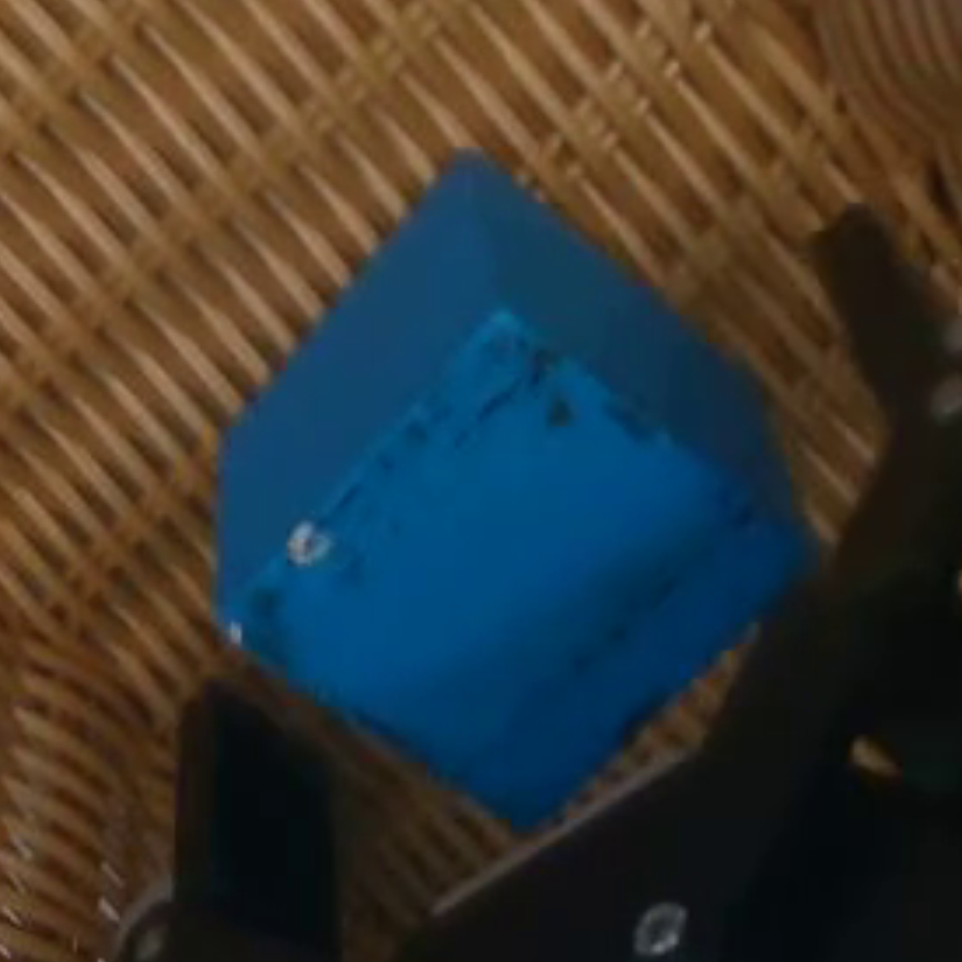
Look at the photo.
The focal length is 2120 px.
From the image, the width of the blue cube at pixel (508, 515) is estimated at 6.4 cm.
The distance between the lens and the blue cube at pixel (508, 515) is 23.7 cm.
